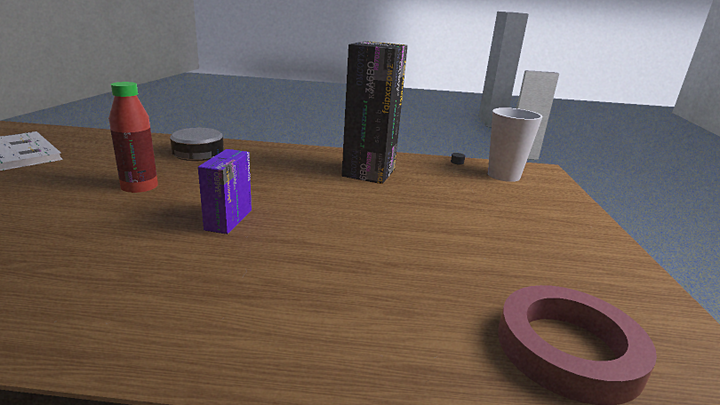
Estimate the camera's range to the cup at [511, 142]. Measure in millimeters. A rough figure will do.
About 694 mm

Would point [442, 321] be farther from the viewpoint than the can at [196, 144]?
No

Which of the two, the box at [372, 109] or point [27, 303], is further from the camera?
The box at [372, 109]

